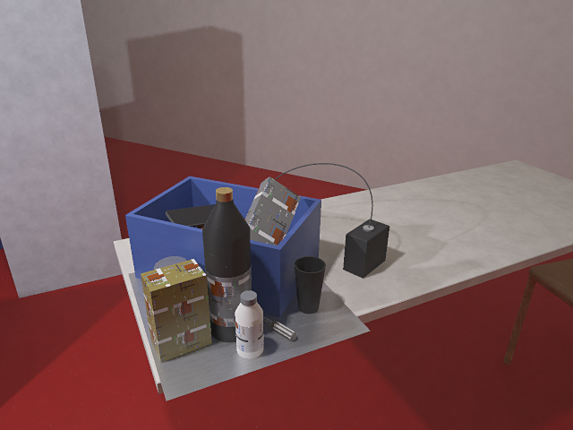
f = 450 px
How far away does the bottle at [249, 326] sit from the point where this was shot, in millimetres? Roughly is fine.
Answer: 829 mm
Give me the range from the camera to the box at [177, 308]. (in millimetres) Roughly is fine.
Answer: 822 mm
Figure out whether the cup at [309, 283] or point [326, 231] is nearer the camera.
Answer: the cup at [309, 283]
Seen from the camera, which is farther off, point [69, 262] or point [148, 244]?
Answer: point [69, 262]
